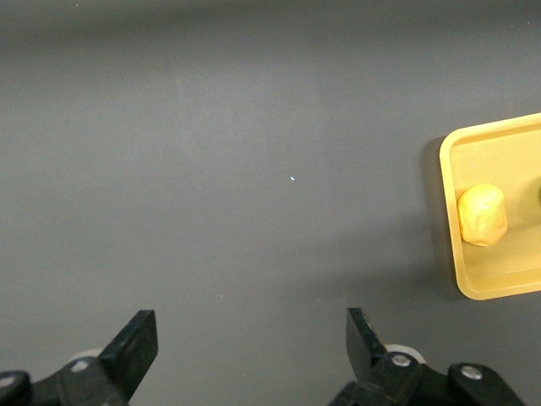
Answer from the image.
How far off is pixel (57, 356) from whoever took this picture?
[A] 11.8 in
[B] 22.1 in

[B]

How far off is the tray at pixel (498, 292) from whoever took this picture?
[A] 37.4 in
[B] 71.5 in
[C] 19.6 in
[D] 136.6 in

[C]

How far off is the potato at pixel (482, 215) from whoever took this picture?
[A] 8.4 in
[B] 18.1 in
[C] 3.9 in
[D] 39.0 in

[B]

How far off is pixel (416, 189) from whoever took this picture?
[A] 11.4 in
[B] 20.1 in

[B]

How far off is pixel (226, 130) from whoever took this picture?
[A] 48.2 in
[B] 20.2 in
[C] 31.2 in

[B]

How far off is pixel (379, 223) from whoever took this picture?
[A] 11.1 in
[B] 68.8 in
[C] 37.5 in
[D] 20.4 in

[D]

